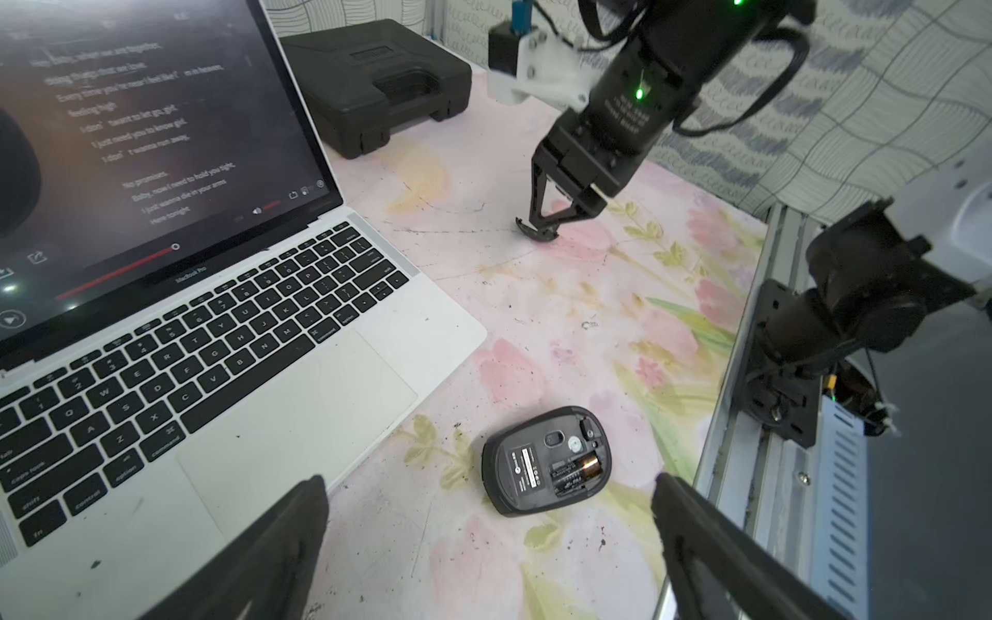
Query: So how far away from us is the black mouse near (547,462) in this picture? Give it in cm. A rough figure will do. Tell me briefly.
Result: The black mouse near (547,462) is at a depth of 25 cm.
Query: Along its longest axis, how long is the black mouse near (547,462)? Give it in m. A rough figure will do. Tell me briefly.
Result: At its longest, the black mouse near (547,462) measures roughly 0.10 m.
